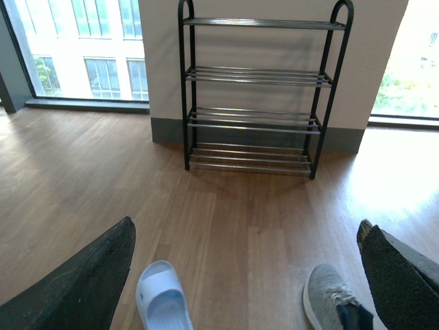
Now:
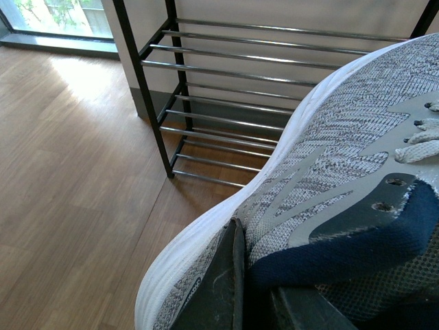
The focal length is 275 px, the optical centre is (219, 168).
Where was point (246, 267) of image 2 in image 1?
on the gripper
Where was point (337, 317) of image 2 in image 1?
on the gripper
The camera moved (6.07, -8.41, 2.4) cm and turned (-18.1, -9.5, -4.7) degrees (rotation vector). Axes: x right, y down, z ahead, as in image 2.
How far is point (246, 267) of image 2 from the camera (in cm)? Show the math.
Match in image 1: it moves with the camera, so can't triangulate
Estimated depth ≈ 7.1 cm
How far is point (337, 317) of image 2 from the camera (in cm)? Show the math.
Match in image 1: it moves with the camera, so can't triangulate
Estimated depth ≈ 5.7 cm
